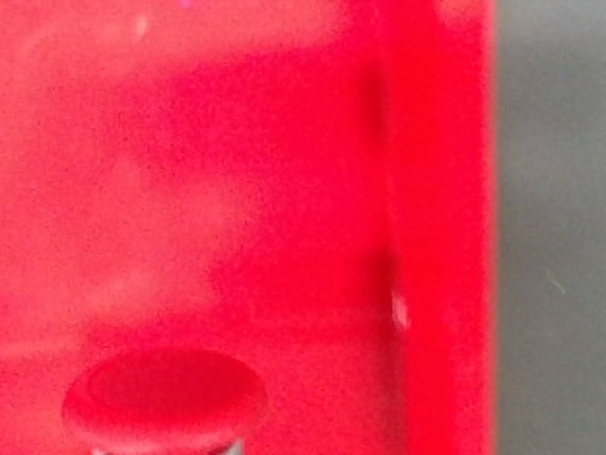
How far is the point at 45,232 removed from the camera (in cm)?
25.2

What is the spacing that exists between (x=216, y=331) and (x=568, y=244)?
13.1 cm

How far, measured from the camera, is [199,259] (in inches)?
10.37

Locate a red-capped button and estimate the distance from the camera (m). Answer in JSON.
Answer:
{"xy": [162, 395], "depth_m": 0.144}

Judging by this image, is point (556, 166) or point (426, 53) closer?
point (426, 53)

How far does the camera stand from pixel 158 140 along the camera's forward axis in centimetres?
24.7

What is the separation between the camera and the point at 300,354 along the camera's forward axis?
0.28 meters

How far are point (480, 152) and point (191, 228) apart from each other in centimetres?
9.8

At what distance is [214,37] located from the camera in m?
0.24

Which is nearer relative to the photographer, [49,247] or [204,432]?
[204,432]

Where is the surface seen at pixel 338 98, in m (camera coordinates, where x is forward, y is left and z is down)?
(0.251, -0.011, -0.042)

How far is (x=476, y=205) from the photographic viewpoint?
245 millimetres

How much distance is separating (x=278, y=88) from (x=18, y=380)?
0.14 meters

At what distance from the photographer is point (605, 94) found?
264mm

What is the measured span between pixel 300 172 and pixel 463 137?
0.178ft

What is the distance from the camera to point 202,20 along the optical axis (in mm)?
236

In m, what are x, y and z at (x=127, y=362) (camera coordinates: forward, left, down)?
(0.154, 0.037, 0.028)

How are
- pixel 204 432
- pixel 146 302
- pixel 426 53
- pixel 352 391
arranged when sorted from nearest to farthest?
pixel 204 432, pixel 426 53, pixel 146 302, pixel 352 391
